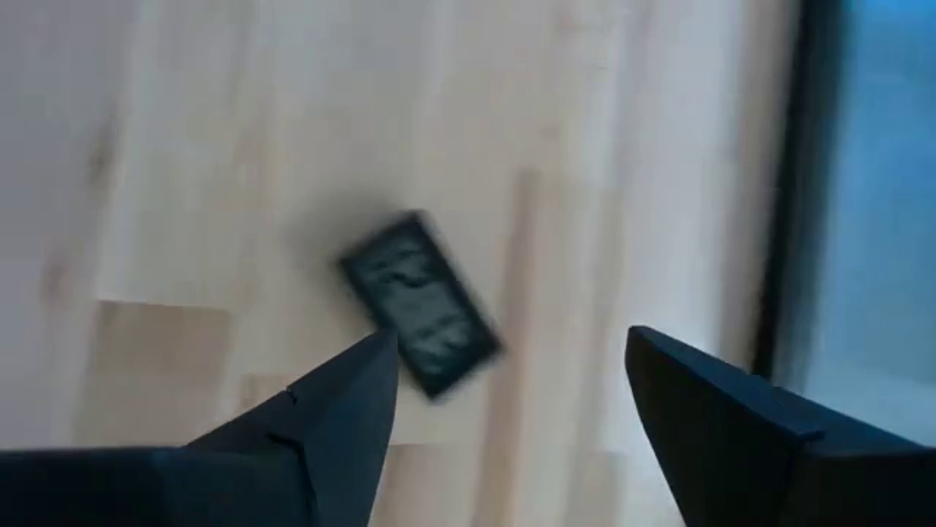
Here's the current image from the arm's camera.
In the photo, the small black digital clock @ 398,271 is found to the left of the gripper.
The fingertips would draw level with the small black digital clock @ 398,271 after a forward move of 5.3 centimetres.
